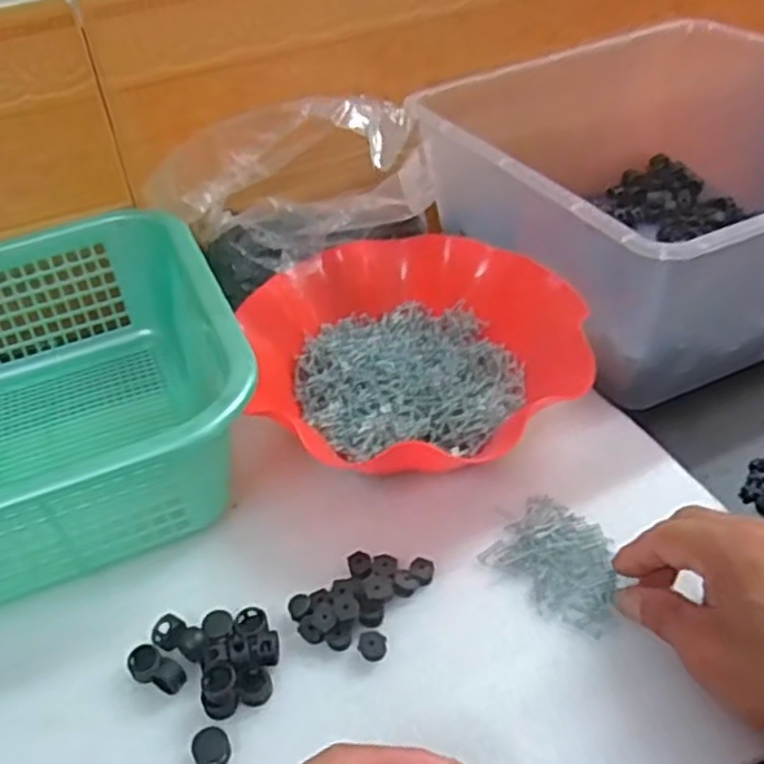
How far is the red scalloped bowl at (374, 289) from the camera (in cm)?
51.1
